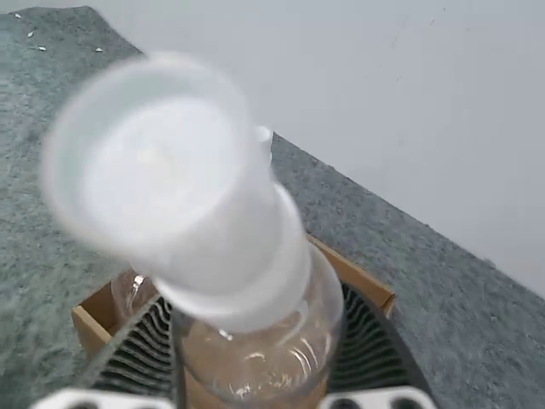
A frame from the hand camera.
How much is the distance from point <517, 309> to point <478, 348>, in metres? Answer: 0.078m
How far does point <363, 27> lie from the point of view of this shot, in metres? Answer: 0.419m
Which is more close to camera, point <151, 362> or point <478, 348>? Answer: point <151, 362>
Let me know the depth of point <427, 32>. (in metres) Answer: 0.380m
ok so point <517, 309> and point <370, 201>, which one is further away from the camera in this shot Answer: point <370, 201>
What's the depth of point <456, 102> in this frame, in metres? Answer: 0.395m
